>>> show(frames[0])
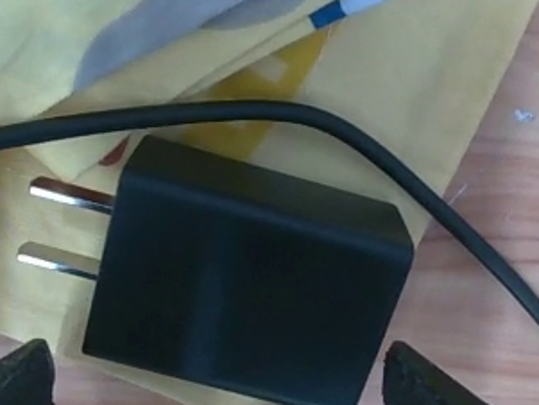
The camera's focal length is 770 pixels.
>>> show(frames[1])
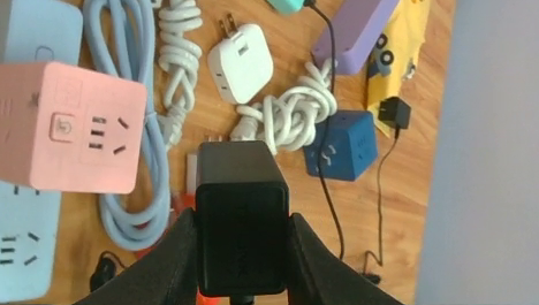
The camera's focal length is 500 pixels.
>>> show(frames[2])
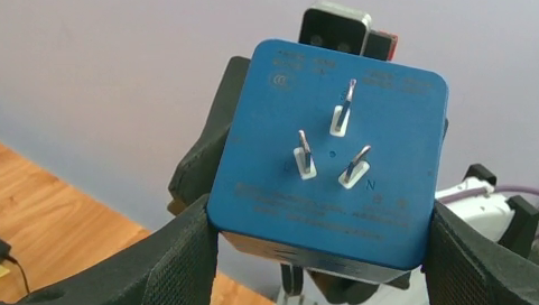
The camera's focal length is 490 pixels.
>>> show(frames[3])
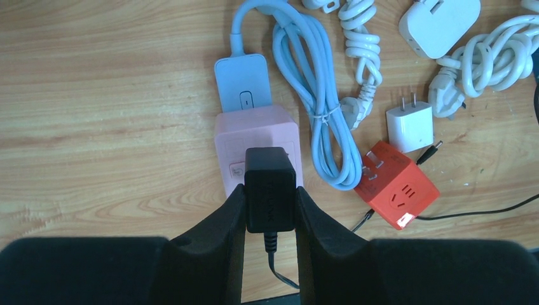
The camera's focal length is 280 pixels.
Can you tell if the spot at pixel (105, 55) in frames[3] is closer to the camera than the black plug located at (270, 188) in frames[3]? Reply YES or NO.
NO.
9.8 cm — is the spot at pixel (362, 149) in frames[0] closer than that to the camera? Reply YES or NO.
NO.
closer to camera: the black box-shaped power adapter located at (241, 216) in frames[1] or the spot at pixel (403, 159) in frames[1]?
That's the black box-shaped power adapter located at (241, 216) in frames[1].
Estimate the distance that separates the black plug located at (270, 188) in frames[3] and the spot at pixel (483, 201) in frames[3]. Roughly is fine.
Just about 38 cm.
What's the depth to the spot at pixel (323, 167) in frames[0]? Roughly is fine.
It's 14 cm away.
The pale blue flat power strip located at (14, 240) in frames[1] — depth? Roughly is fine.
I'd estimate 27 cm.
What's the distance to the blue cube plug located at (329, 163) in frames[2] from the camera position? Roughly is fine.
Depth: 13 cm.
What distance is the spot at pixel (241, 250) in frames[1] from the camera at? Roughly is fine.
Depth: 13 cm.
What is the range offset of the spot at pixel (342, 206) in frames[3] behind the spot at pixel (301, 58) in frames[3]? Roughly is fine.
Depth difference is 10 cm.
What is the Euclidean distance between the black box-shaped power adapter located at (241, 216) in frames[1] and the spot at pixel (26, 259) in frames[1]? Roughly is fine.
Roughly 20 cm.
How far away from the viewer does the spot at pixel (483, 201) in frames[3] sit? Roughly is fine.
The spot at pixel (483, 201) in frames[3] sits about 37 cm away.
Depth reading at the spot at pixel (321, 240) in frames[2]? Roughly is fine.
Its depth is about 12 cm.
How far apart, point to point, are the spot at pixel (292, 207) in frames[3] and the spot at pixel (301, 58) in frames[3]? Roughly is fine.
roughly 15 cm
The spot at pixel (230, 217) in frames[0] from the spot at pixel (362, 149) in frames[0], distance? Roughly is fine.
They're about 3 cm apart.
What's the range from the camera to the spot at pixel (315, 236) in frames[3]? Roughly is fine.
I'd say 8 cm.
